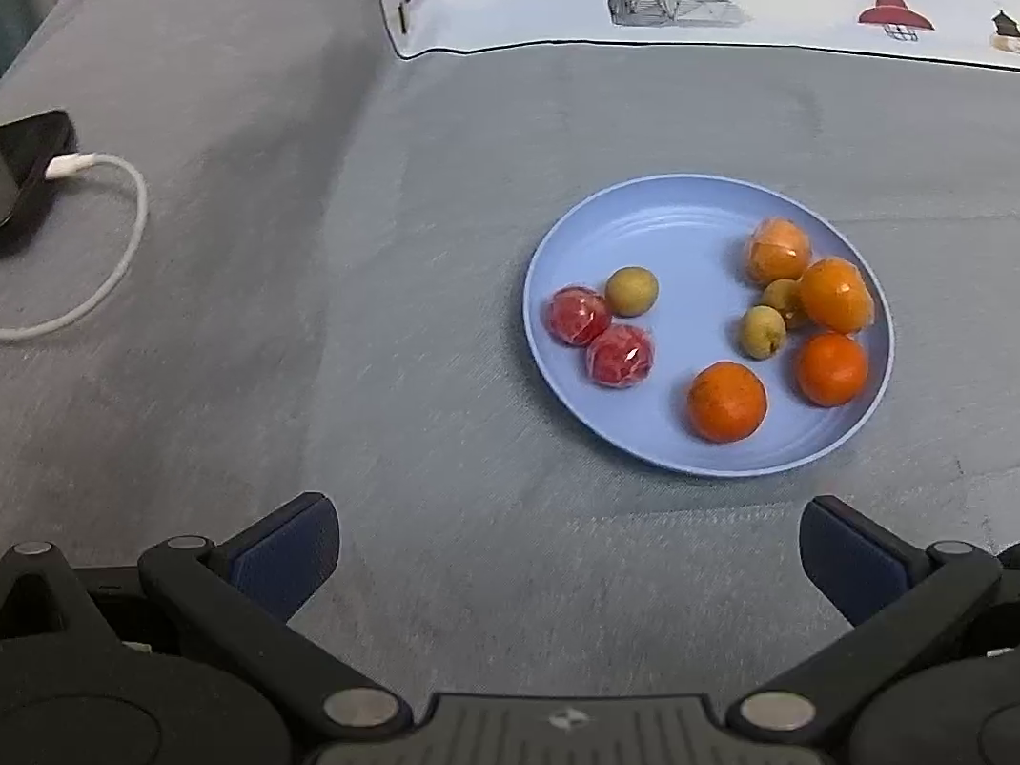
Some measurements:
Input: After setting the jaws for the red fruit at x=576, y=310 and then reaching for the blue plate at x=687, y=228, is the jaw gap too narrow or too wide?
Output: too narrow
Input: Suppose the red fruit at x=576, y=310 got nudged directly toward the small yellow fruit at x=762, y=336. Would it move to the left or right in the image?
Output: right
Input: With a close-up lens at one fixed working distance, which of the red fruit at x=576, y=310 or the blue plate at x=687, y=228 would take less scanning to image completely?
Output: the red fruit
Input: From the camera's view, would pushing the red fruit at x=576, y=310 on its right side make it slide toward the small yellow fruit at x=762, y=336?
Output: no
